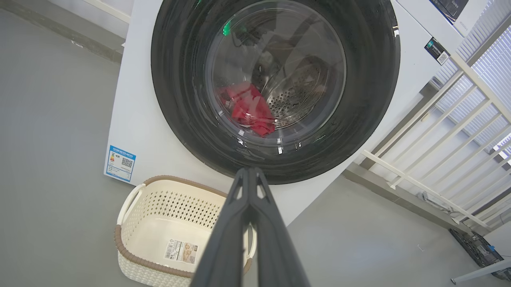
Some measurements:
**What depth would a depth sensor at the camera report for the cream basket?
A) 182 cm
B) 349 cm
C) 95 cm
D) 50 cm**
D) 50 cm

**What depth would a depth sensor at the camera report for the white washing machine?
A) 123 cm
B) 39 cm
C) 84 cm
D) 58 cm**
B) 39 cm

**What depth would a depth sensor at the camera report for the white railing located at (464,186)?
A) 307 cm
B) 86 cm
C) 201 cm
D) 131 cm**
D) 131 cm

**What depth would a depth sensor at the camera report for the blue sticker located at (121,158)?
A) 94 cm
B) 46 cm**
B) 46 cm

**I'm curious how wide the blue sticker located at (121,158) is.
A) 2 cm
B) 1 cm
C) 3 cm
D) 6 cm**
D) 6 cm

